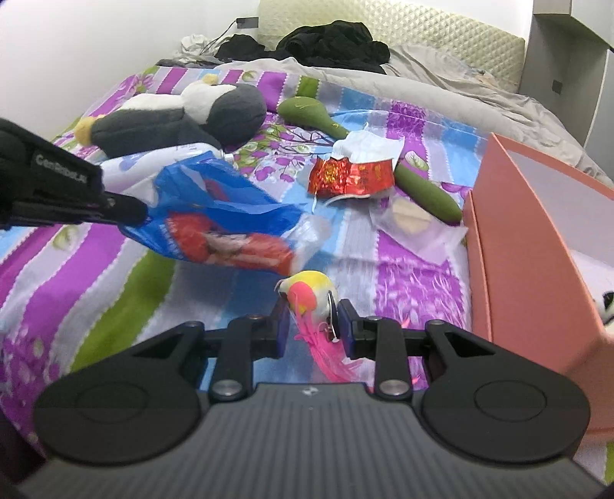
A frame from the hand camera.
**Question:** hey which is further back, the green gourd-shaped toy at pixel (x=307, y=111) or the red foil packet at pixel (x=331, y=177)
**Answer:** green gourd-shaped toy

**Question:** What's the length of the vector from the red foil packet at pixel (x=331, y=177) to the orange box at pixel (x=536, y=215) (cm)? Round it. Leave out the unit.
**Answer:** 24

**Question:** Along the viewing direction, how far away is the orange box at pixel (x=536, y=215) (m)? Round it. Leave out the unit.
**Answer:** 0.14

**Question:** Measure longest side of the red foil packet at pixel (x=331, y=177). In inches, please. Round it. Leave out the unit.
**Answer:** 4

